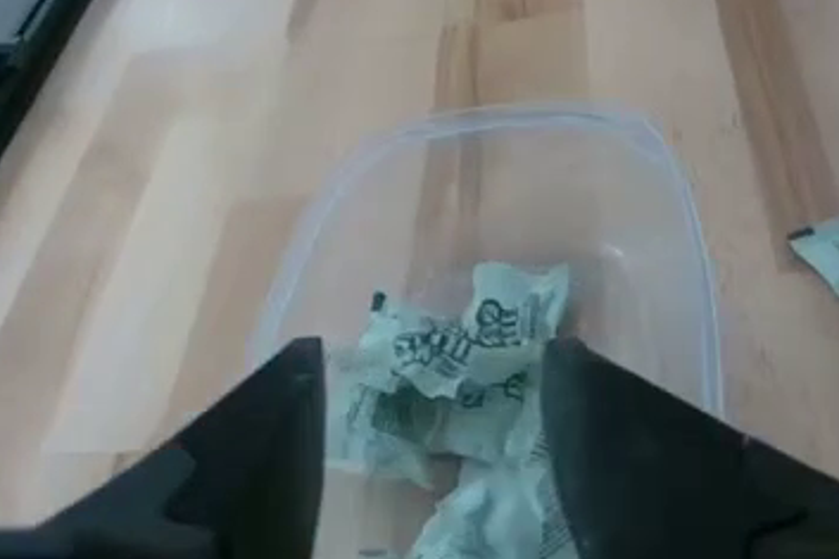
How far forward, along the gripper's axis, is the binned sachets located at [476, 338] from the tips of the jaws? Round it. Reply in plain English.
Measured along the approach axis, the fingertips are short of the binned sachets located at [476, 338] by 0.08 metres.
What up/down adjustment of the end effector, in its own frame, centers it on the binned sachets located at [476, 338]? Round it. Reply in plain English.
The up/down move of the end effector in its own frame that lines it up with the binned sachets located at [476, 338] is 0.04 metres down.
